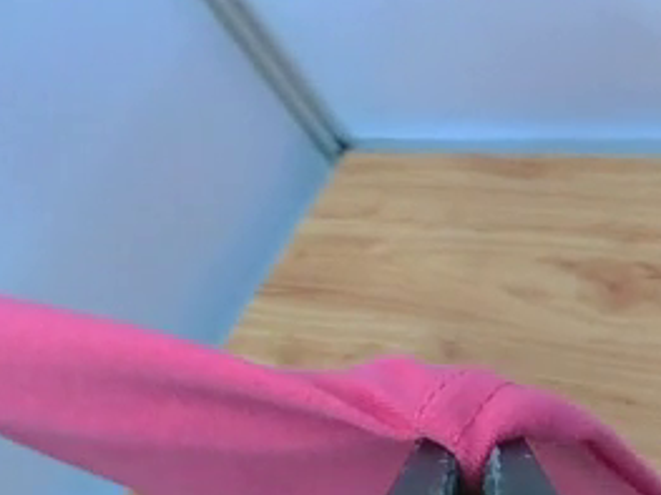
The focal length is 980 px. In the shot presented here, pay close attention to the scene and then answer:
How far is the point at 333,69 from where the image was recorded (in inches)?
43.92

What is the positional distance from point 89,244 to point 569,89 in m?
0.50

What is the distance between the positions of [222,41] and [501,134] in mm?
325

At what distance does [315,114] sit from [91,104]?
0.28 meters

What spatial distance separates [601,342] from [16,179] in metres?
0.56

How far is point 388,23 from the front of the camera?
3.279 ft

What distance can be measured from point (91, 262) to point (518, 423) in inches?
36.22

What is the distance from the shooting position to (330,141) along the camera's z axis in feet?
3.99

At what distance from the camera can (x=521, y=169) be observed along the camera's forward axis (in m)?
0.97

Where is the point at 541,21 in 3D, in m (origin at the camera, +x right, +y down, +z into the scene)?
(0.192, -0.205, 0.876)

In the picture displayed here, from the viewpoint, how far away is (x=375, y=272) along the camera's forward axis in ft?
3.28

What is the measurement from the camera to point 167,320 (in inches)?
42.61

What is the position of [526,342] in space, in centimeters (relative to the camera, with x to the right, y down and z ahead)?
(16.9, 8.2, 82.3)

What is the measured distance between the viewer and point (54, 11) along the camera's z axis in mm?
976

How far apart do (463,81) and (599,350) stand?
1.167 feet

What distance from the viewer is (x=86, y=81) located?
100.3 cm

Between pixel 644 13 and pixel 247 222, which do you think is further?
pixel 247 222

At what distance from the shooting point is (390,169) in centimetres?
110.2

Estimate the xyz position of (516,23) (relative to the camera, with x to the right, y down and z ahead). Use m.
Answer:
(0.173, -0.207, 0.896)
